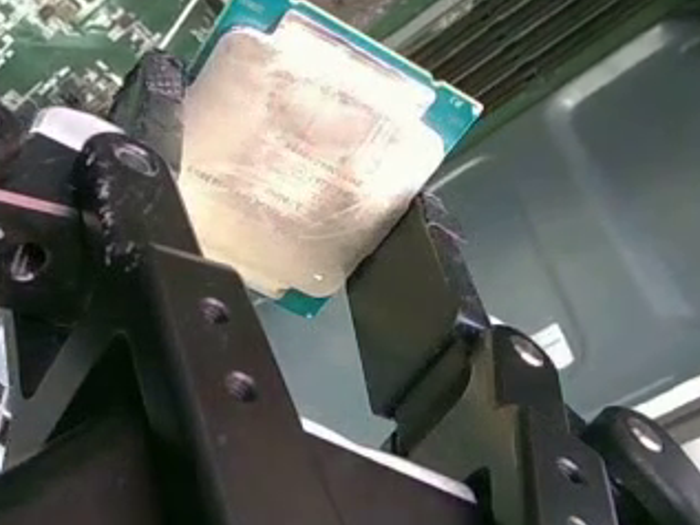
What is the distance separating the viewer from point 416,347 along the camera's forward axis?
13.5cm

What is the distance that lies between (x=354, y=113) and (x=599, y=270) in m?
0.15

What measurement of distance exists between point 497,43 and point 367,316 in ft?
0.63

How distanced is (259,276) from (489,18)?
0.616 ft

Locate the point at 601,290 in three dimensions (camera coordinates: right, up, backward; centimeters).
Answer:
(7.1, -0.8, -26.4)

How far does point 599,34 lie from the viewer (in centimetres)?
32.0

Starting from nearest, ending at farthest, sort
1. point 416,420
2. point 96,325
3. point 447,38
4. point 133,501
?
1. point 133,501
2. point 96,325
3. point 416,420
4. point 447,38

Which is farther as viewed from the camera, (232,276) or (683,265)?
(683,265)

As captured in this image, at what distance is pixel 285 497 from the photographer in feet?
0.23

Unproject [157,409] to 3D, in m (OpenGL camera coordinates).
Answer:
(-0.017, -0.013, -0.076)

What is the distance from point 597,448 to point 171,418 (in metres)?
0.07

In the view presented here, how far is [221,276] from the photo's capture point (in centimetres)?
9.2

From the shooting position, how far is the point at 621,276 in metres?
0.26

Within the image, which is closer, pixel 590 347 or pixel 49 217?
pixel 49 217

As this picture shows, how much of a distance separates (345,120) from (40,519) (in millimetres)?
90

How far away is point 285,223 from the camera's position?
0.15 m

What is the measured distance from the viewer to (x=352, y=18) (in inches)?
11.93

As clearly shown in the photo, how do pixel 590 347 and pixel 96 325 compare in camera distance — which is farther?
pixel 590 347

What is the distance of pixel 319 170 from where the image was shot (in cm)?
14.5

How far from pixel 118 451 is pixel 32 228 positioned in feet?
0.12

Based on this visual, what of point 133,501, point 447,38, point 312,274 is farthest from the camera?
point 447,38

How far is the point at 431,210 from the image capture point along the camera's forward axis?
151mm

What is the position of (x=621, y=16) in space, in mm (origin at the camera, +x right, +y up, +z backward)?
(94, 86, -317)
